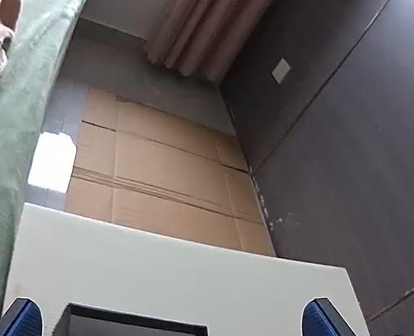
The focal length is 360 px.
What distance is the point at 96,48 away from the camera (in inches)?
60.58

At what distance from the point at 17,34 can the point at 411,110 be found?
0.90 m

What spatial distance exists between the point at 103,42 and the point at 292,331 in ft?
5.23

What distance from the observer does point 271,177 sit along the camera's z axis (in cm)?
127.8

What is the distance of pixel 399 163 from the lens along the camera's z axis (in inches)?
32.17

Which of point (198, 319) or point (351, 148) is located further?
point (351, 148)

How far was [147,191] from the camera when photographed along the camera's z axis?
1052 millimetres

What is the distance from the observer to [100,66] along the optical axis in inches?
56.94

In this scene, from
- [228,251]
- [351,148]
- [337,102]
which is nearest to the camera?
[228,251]

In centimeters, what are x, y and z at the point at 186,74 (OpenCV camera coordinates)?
(-9.1, -45.2, 166.7)

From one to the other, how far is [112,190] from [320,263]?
63.0cm

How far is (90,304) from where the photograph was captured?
26.0 centimetres

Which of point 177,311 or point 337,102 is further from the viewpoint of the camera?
point 337,102

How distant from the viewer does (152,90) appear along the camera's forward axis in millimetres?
1511

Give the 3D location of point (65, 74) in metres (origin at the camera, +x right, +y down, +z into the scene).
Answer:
(-0.539, -0.375, 1.279)

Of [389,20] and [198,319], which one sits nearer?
[198,319]

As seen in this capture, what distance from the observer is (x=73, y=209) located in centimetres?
86.2

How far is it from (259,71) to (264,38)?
7.27 inches

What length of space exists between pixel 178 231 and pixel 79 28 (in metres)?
1.13

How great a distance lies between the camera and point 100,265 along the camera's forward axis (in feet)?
0.96

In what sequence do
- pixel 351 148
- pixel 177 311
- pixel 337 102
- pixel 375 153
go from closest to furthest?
pixel 177 311, pixel 375 153, pixel 351 148, pixel 337 102

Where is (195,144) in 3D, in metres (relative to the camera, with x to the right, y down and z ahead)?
(-0.043, -0.087, 1.363)

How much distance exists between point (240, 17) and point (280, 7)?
201 mm
